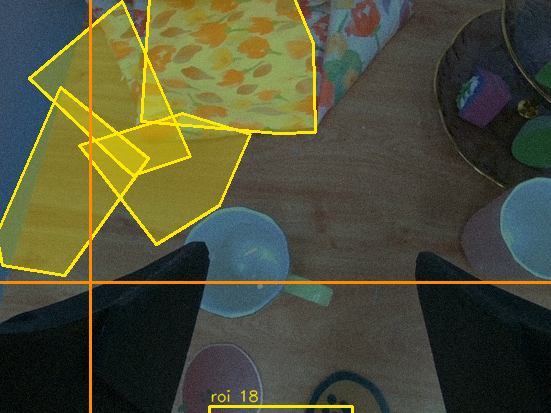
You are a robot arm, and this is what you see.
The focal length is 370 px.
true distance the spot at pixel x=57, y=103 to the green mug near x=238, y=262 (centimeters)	29.9
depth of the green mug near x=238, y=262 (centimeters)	38.4
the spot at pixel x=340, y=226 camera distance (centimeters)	39.4
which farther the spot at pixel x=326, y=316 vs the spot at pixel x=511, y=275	spot at pixel x=326, y=316
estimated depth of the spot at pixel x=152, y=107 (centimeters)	40.5
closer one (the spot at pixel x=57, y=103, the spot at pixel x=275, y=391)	spot at pixel x=275, y=391
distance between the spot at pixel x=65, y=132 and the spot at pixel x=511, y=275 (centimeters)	49.1
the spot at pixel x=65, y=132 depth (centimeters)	45.6
